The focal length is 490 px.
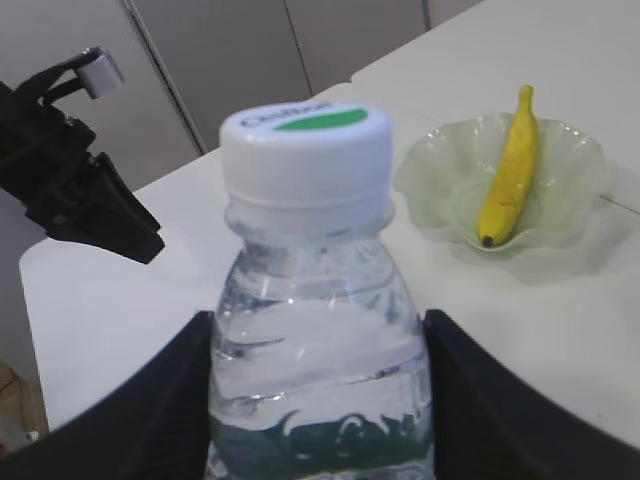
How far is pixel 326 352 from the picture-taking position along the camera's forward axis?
0.093 metres

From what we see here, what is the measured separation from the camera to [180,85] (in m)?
1.384

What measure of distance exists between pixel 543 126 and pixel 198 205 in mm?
491

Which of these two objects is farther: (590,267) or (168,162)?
(168,162)

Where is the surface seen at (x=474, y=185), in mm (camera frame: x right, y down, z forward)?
(193, -45, 620)

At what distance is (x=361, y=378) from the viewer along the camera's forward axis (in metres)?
0.092

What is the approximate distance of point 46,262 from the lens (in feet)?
2.455

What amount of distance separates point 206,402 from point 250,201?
0.136 feet

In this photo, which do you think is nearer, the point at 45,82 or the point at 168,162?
the point at 45,82

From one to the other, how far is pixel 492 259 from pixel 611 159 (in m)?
0.212

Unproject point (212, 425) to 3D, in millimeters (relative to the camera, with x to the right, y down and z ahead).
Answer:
(-22, 41, 99)

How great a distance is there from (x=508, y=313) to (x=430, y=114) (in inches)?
15.55

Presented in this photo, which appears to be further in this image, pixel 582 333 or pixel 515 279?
pixel 515 279

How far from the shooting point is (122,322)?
23.80 inches

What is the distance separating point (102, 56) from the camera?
387 millimetres

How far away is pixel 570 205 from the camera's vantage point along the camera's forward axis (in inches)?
20.69

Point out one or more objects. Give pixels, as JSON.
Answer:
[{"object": "small pale grey cap", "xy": [103, 68]}]

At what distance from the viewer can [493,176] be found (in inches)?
24.34
